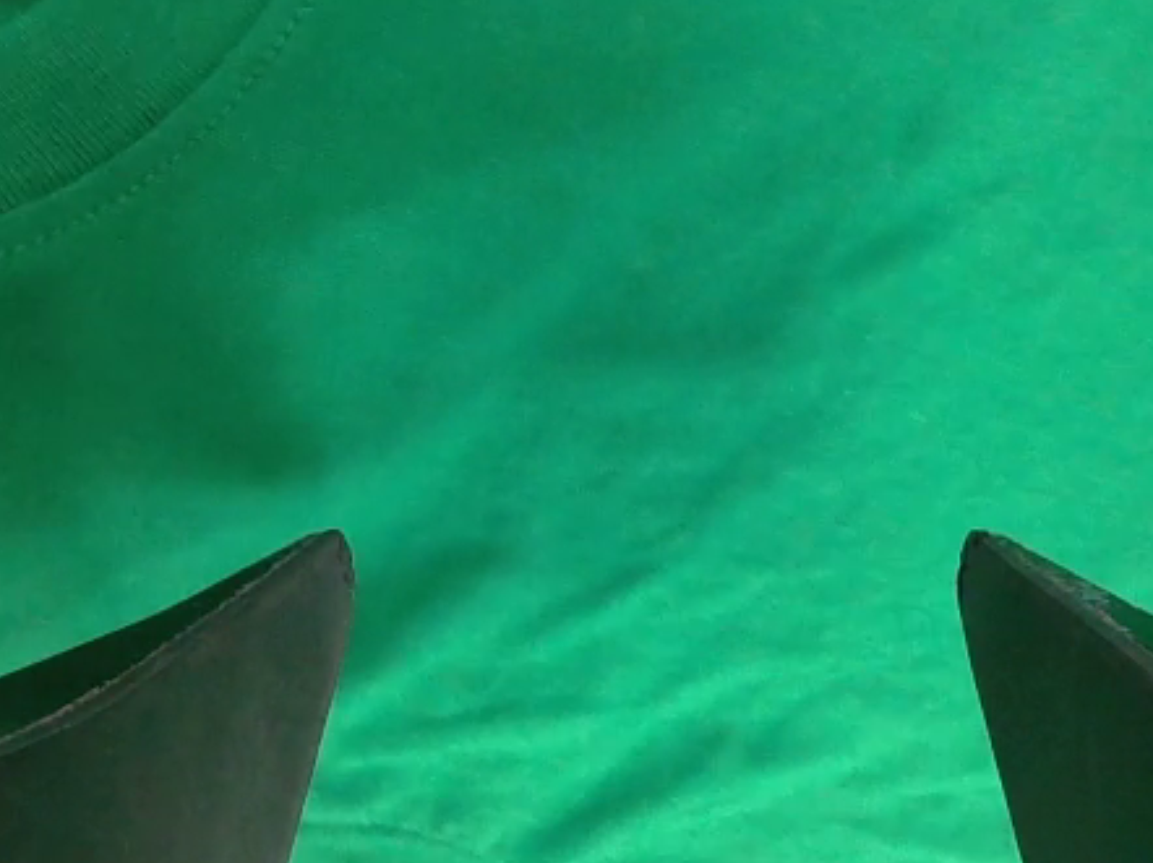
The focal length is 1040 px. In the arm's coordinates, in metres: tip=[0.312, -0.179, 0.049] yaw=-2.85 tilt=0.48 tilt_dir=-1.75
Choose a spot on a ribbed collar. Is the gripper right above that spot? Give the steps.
Ribbed collar: at (9, 136)
Where the gripper would land: (594, 452)
Offset right in the picture: about -0.078 m
Offset up in the picture: about 0.057 m
Picture right, in the arm's axes = (cos(yaw), sin(yaw)) = (cos(-2.85), sin(-2.85)) = (-0.958, -0.287)
Picture up, in the arm's axes = (-sin(yaw), cos(yaw)) = (0.287, -0.958)
Move = offset right * picture right + offset up * picture up = -0.078 * (-0.958, -0.287) + 0.057 * (0.287, -0.958) = (0.091, -0.032) m
New position = tip + move = (0.312, -0.179) + (0.091, -0.032) = (0.403, -0.211) m
Length of the move = sqrt(0.091^2 + (-0.032)^2) = 0.096 m
Lined up (within 0.02 m)? 0.096 >= 0.02, so no
